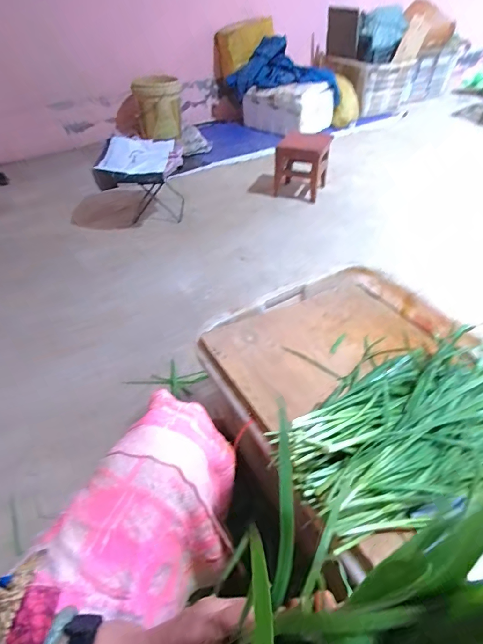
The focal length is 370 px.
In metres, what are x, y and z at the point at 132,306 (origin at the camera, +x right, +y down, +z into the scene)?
(-0.401, -0.058, 1.371)

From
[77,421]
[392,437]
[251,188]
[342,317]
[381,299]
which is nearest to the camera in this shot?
[392,437]

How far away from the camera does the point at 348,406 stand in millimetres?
491

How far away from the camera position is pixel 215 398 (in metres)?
1.037

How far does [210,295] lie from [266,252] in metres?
0.336

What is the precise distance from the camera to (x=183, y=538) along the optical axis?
48.1 centimetres

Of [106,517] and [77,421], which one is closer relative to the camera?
[106,517]

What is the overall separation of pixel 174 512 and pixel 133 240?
4.876 feet

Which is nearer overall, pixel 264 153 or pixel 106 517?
pixel 106 517

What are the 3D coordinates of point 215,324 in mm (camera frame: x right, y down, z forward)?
(-53, 4, 745)

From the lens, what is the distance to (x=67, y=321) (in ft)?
4.572

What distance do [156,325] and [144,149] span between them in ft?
2.965

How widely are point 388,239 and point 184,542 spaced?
2.039m

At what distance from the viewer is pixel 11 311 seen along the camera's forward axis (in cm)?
145.8

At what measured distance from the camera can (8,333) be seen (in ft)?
4.514

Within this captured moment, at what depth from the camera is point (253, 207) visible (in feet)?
6.302

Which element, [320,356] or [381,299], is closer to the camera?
[320,356]

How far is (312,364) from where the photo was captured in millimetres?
674

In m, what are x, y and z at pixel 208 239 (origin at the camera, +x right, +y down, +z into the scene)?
(-0.153, -0.382, 1.730)

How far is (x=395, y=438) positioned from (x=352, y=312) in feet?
1.214

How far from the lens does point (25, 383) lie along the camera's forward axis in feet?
3.752

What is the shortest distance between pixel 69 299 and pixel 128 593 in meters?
1.245

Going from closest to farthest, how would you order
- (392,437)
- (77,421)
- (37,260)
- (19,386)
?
(392,437) → (77,421) → (19,386) → (37,260)
